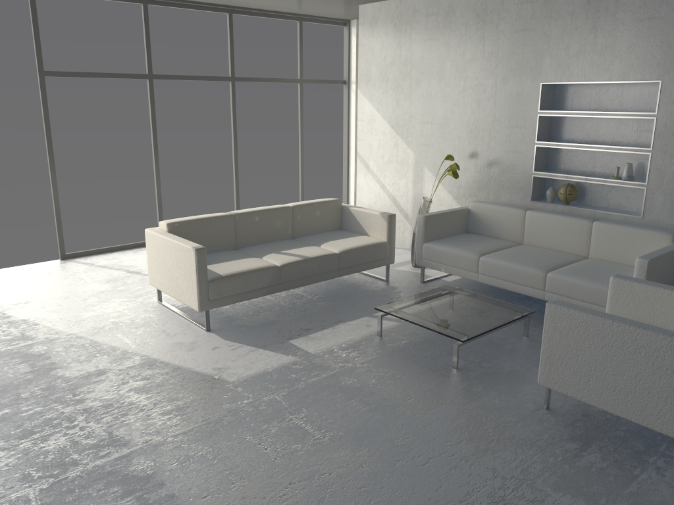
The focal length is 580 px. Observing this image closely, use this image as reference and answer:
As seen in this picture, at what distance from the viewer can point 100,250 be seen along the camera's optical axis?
5919 millimetres

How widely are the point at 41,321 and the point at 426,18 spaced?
4251 mm

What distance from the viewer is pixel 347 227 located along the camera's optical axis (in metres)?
5.33

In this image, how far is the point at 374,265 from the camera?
4.90 metres

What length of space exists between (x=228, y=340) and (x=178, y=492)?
60.4 inches

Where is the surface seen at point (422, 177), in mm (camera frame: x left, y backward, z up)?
(-869, -5904, 762)

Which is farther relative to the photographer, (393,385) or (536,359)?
(536,359)

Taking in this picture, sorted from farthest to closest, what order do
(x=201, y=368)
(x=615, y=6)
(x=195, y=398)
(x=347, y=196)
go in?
1. (x=347, y=196)
2. (x=615, y=6)
3. (x=201, y=368)
4. (x=195, y=398)

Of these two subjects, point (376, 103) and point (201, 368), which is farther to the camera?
point (376, 103)

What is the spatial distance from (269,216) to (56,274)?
206cm

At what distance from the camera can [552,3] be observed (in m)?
4.60

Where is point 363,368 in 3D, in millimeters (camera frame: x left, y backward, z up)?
(-157, -3435, -684)

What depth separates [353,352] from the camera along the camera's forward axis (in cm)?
365

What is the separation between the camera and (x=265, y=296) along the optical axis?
4.68 meters

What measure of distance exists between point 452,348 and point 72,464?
225 cm

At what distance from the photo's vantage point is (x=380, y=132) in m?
6.25

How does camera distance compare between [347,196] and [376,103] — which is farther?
[347,196]

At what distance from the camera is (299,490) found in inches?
93.0

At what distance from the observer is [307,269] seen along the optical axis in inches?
173

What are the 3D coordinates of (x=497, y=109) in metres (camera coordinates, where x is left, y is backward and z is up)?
(-1.41, -5.13, 1.26)

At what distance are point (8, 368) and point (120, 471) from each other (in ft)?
4.56

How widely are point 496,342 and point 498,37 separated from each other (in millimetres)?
2731

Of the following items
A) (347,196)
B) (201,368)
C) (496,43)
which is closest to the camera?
(201,368)
